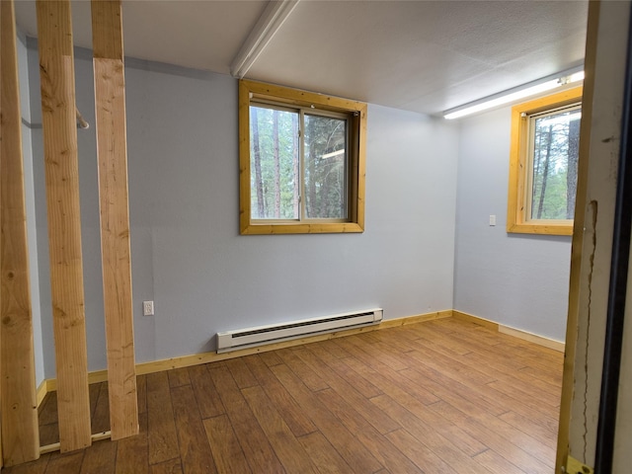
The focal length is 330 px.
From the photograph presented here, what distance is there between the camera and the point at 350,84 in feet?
9.21

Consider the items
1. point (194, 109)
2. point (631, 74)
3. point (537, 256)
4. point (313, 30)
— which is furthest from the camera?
point (537, 256)

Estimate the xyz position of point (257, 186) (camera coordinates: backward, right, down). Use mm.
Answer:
(-2932, -526, -455)

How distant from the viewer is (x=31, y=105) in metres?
2.09

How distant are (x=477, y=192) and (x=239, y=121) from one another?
2695 millimetres

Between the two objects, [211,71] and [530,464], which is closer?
[530,464]

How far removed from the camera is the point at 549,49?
7.13ft

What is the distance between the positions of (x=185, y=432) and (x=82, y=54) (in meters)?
2.50

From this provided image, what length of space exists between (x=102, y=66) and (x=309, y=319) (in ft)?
7.95

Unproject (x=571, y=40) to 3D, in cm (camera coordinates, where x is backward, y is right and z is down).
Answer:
(-205, 160, -123)

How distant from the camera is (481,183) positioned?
3666 mm

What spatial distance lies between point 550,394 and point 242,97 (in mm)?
3167

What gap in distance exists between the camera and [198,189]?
2.60m

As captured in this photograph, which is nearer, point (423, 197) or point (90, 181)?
point (90, 181)

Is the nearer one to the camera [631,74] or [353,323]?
[631,74]

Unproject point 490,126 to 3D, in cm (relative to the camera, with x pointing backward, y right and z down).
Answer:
(-355, 189, -119)

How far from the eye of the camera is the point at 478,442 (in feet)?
5.81

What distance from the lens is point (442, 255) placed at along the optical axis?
12.9 feet

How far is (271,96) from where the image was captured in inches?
111

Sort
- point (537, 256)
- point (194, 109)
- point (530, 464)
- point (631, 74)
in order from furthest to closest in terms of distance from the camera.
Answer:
1. point (537, 256)
2. point (194, 109)
3. point (530, 464)
4. point (631, 74)

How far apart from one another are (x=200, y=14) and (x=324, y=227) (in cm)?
189

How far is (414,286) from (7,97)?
3598 millimetres

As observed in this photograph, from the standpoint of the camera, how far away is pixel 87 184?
226cm
